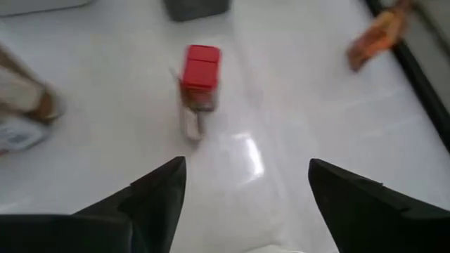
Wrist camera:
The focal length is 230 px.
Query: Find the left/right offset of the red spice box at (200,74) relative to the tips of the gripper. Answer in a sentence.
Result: It's 4.6 cm to the left.
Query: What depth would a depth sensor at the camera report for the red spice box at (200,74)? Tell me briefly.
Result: 29.2 cm from the camera.
